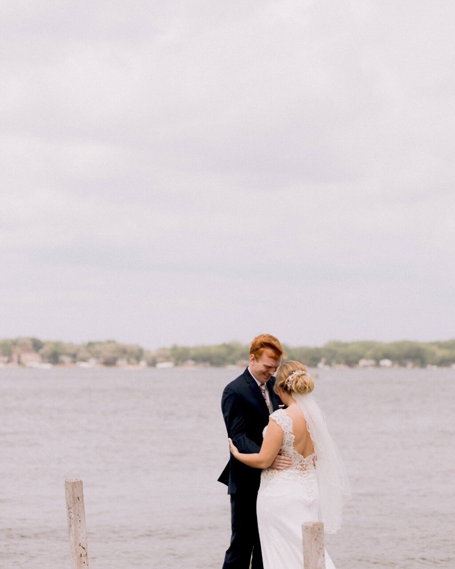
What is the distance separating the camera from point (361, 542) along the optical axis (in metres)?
16.1

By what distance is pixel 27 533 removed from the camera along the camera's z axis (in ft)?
56.4

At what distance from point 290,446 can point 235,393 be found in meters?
0.67

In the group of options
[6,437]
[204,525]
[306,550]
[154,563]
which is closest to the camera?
[306,550]

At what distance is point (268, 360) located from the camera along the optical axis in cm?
666

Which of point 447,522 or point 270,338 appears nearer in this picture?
point 270,338

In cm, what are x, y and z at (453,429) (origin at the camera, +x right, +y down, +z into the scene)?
(1398, 893, 4766)

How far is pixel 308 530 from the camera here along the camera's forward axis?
566cm

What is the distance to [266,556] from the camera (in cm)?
677

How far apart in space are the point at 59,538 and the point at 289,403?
11793 millimetres

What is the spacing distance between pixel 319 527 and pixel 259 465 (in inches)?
38.7

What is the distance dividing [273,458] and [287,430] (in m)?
0.27

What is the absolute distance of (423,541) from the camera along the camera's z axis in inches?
635

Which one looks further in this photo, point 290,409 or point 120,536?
point 120,536

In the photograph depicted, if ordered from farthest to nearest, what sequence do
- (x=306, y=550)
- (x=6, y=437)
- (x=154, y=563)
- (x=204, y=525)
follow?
(x=6, y=437) → (x=204, y=525) → (x=154, y=563) → (x=306, y=550)

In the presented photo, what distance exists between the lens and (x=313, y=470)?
682 cm

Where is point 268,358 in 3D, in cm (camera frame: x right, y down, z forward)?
(35, 64, 666)

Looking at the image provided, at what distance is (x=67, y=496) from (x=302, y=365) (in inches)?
112

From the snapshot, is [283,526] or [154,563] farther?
[154,563]

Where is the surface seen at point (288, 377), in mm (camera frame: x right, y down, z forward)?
(517, 788, 6531)

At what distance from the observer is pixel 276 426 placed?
21.3ft

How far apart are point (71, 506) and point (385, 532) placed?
1110 cm

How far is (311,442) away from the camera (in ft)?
22.3
